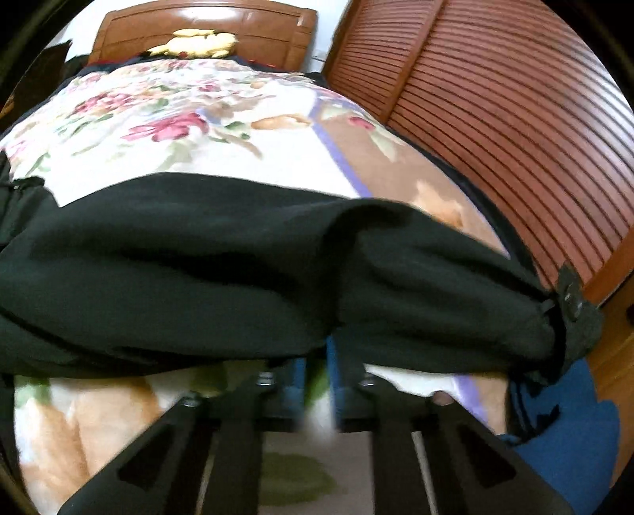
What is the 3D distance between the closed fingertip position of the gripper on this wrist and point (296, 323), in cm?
2.7

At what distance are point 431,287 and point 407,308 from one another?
18 millimetres

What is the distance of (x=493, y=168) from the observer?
1.028ft

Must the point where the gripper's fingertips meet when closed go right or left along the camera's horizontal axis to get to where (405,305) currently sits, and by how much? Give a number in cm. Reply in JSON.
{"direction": "right", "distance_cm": 4.5}

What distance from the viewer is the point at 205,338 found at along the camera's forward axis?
0.09 m

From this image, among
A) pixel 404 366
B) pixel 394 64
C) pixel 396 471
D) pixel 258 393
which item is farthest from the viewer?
pixel 394 64

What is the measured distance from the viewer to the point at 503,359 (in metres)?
0.12

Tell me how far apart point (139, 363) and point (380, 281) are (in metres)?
0.12

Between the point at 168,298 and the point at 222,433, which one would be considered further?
the point at 168,298

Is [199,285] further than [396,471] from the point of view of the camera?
Yes

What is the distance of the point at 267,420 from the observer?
0.07 m

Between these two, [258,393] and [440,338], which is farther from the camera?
[440,338]

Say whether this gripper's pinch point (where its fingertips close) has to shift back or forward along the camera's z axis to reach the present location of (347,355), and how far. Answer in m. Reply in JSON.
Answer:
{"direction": "back", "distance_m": 0.030}

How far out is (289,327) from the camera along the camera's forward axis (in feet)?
0.35

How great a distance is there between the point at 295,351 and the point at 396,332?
0.06 meters

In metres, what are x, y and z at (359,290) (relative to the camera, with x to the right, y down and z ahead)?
(0.021, 0.010, 0.122)

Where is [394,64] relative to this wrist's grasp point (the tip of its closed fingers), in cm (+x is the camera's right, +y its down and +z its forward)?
(22.9, -64.4, 38.4)

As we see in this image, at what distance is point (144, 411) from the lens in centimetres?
7.9

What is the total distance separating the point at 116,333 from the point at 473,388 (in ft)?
0.64

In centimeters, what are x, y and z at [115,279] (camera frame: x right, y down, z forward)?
(-9.4, 0.4, 8.7)

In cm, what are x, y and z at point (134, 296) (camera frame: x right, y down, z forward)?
(-8.1, 1.2, 8.8)

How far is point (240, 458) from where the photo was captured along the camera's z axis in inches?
1.75

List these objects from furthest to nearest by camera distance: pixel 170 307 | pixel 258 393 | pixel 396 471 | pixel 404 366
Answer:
1. pixel 404 366
2. pixel 170 307
3. pixel 258 393
4. pixel 396 471

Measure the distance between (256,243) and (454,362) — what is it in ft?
0.42

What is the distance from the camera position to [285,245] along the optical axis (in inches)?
4.04

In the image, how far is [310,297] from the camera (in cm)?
11.3

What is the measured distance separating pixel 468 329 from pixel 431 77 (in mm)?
580
